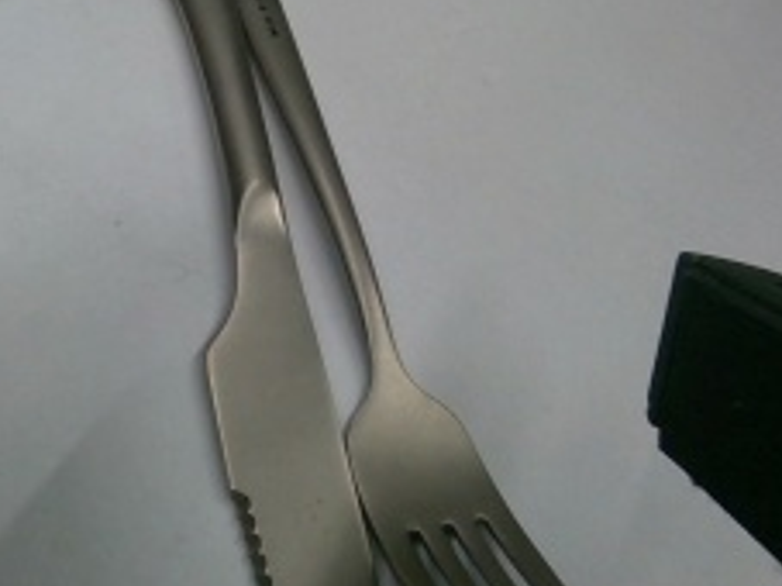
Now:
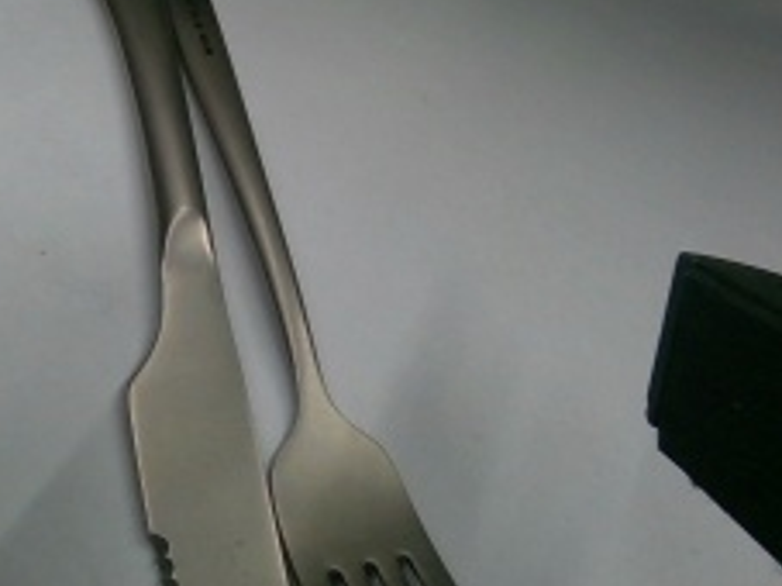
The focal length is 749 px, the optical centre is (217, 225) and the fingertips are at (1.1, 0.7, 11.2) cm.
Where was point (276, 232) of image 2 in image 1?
[347, 207]
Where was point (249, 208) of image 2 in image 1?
[319, 184]
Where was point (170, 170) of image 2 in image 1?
[241, 145]
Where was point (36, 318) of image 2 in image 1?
[113, 285]
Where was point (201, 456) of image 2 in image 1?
[279, 418]
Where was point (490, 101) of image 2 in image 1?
[551, 87]
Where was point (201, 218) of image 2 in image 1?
[273, 192]
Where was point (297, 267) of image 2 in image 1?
[368, 240]
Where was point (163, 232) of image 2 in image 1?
[236, 204]
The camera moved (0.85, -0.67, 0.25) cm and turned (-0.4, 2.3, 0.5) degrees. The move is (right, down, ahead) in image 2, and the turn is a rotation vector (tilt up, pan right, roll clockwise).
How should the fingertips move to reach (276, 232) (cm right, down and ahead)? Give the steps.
In image 1: (347, 207)
Lens distortion: small
With the camera's turn undone = (347, 207) rotated by (0.4, -2.3, -0.5) degrees = (316, 201)
Disparity in x = 316 − 276 = 40 px
Pixels from centre = 316 − 217 = 99 px
Depth = (focal length × move right − pixels from centre × move ahead) / disparity = (749 × 0.85 − 99 × 0.25) / 40 = (636.65 − 24.75) / 40 = 611.9 / 40 = 15.3 cm
Right of the camera = (x − centre x) × depth / focal length = (276 − 217) × 15.3 / 749 = 1.2 cm
Down from the camera = (y − centre y) × depth / focal length = (232 − 225) × 15.3 / 749 = 0.1 cm
From the fingertips = (right, down, depth) − fingertips = (1.2, 0.1, 15.3) − (1.1, 0.7, 11.2) = (0.1, -0.6, 4.1) cm
Would closing now pinch that exact spot? no
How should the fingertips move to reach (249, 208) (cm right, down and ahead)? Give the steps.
In image 1: (319, 184)
Lens distortion: small
With the camera's turn undone = (319, 184) rotated by (0.4, -2.3, -0.5) degrees = (288, 178)
Disparity in x = 288 − 249 = 39 px
Pixels from centre = 288 − 217 = 71 px
Depth = (focal length × move right − pixels from centre × move ahead) / disparity = (749 × 0.85 − 71 × 0.25) / 39 = (636.65 − 17.75) / 39 = 618.9 / 39 = 15.9 cm
Right of the camera = (x − centre x) × depth / focal length = (249 − 217) × 15.9 / 749 = 0.7 cm
Down from the camera = (y − centre y) × depth / focal length = (208 − 225) × 15.9 / 749 = -0.4 cm
From the fingertips = (right, down, depth) − fingertips = (0.7, -0.4, 15.9) − (1.1, 0.7, 11.2) = (-0.4, -1.1, 4.7) cm
Would closing now pinch that exact spot? no
